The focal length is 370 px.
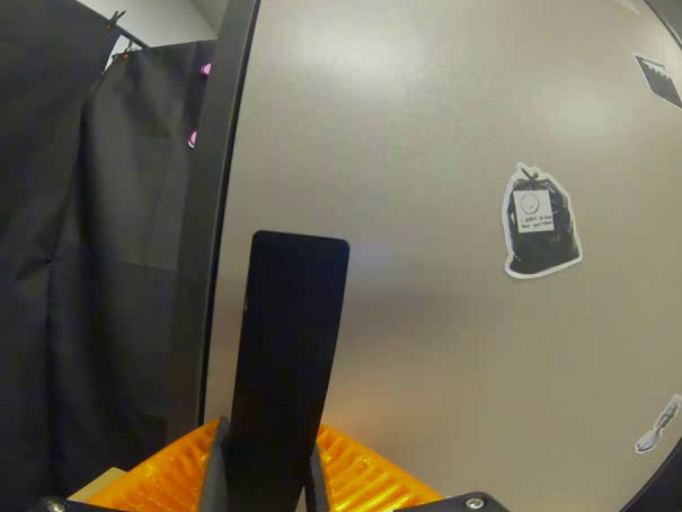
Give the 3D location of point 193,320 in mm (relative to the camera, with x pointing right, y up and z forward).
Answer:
(-62, -32, 140)

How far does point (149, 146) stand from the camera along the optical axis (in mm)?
787

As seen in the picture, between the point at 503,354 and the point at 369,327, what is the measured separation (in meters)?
0.064

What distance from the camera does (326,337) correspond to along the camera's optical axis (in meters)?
0.109

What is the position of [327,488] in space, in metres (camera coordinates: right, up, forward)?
(0.000, -0.077, 0.085)

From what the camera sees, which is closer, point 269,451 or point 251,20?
point 269,451

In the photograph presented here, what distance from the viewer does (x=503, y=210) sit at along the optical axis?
145 millimetres

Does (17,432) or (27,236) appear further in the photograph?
(27,236)

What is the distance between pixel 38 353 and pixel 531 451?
2.833 feet

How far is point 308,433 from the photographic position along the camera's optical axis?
0.108m

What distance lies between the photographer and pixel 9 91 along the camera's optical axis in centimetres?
46.1

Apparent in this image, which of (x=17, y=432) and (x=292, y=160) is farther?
(x=17, y=432)

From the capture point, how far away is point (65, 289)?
622 millimetres

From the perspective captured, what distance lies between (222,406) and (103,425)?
722 mm

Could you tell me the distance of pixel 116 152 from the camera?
2.452 feet

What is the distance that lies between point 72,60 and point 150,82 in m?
0.266

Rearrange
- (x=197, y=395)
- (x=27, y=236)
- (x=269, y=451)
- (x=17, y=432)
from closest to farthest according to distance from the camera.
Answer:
(x=269, y=451) → (x=197, y=395) → (x=17, y=432) → (x=27, y=236)

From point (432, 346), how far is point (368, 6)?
7.62 inches

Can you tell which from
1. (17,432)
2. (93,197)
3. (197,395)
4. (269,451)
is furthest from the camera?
(93,197)

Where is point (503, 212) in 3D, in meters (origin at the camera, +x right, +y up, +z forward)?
(0.072, 0.021, 0.145)

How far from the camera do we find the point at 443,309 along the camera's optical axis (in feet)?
0.474

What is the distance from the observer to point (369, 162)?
0.146m

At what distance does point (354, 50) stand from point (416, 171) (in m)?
0.075
